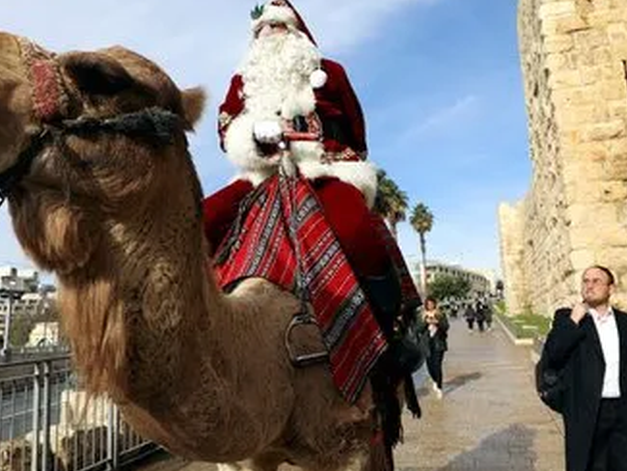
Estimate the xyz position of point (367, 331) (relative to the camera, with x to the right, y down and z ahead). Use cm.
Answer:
(21, 37, 254)

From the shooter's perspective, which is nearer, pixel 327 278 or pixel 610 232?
pixel 327 278

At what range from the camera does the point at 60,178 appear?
146cm

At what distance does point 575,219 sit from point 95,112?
12259mm

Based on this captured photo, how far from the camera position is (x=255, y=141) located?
302cm

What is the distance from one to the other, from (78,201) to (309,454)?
1.34 metres

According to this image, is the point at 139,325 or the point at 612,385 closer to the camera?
the point at 139,325

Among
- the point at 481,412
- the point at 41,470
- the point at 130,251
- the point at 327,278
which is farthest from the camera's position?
the point at 481,412

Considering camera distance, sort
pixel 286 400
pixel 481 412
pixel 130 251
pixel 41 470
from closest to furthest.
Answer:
pixel 130 251, pixel 286 400, pixel 41 470, pixel 481 412

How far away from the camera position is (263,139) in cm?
296

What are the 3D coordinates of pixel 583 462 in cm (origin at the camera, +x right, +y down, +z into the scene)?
(179, 150, 433)

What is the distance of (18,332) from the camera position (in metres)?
26.4

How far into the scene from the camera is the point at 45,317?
7.39 feet

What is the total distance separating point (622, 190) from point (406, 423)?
6.21 meters

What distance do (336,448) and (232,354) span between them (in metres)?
0.69

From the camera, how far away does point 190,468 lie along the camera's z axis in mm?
7783

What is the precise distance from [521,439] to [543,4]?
890 cm

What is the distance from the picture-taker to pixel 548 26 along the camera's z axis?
13070mm

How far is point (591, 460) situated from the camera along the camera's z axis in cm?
439

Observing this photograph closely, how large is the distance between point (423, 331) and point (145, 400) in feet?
8.25

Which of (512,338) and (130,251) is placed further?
(512,338)

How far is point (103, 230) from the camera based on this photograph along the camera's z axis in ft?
5.10

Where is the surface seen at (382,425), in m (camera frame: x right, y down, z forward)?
(0.32, 0.86, 3.00)
